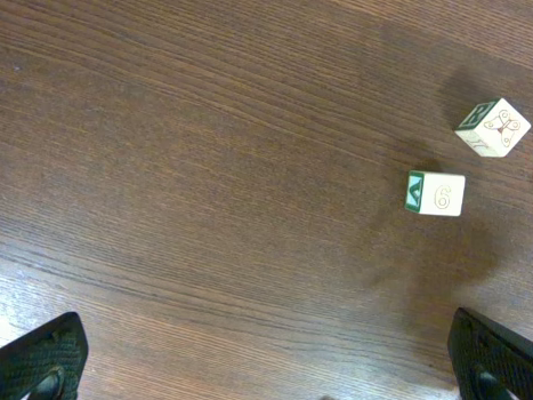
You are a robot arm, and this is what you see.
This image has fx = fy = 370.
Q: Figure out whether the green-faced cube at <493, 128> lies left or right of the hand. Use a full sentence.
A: To center on the green-faced cube at <493, 128>, the arm must translate right.
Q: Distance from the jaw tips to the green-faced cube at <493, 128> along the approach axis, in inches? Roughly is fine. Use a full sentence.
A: Projected onto the approach axis, the distance from the fingertips to the green-faced cube at <493, 128> comes to 7 in.
